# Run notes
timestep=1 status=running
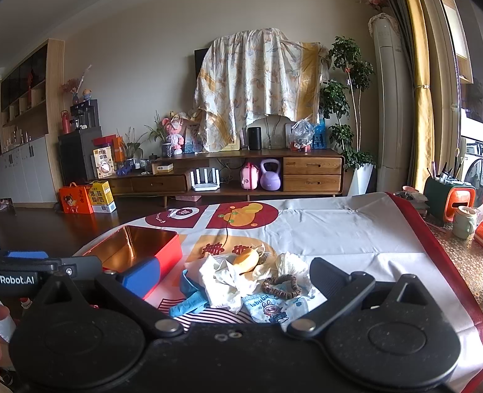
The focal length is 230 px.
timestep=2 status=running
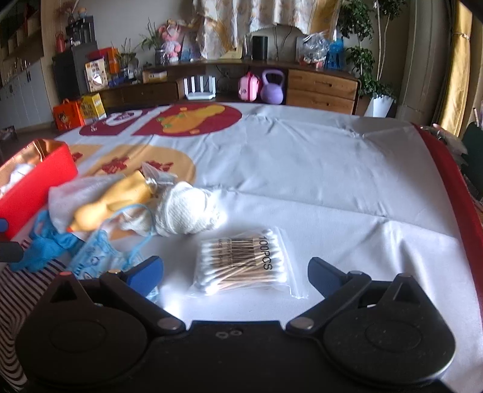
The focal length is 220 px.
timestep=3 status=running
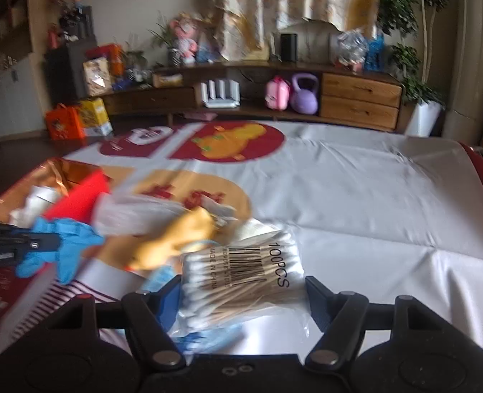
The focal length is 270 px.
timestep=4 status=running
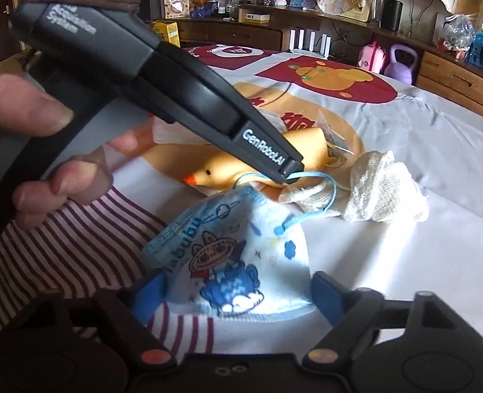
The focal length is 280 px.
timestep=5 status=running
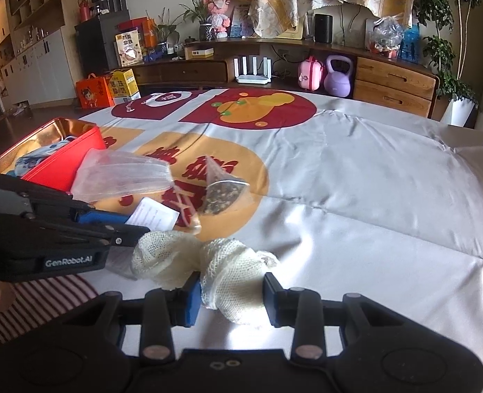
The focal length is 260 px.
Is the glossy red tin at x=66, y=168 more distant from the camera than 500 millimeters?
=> No
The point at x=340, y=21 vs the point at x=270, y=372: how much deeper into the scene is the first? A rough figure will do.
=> ~1341 millimeters
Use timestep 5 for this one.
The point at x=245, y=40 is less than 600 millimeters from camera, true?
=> No
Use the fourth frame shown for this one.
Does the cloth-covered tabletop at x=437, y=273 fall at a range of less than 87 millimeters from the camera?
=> No
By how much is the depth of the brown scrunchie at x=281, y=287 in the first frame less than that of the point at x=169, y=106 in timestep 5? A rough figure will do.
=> 92 millimeters
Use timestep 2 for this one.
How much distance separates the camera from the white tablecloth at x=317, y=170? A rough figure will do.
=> ~317 millimeters
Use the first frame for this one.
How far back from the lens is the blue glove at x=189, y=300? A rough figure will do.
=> ~363 millimeters
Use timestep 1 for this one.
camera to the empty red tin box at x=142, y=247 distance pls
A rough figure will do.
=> ~568 millimeters
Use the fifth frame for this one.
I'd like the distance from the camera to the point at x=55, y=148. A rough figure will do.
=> ~263 millimeters
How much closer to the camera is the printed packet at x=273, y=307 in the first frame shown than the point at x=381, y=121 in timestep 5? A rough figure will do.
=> 58 millimeters
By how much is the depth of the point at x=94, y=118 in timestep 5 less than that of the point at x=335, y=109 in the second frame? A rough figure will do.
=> 882 millimeters
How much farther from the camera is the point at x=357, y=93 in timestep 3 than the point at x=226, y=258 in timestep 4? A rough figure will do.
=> 1308 millimeters
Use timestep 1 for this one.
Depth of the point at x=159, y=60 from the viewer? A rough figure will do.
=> ~1961 millimeters
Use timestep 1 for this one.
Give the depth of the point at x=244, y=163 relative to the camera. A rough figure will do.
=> ~2187 millimeters
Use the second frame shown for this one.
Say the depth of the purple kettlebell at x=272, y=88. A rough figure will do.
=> ~1435 millimeters
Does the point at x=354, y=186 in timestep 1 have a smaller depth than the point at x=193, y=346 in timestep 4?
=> No
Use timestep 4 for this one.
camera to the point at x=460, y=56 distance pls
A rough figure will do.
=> ~1071 millimeters
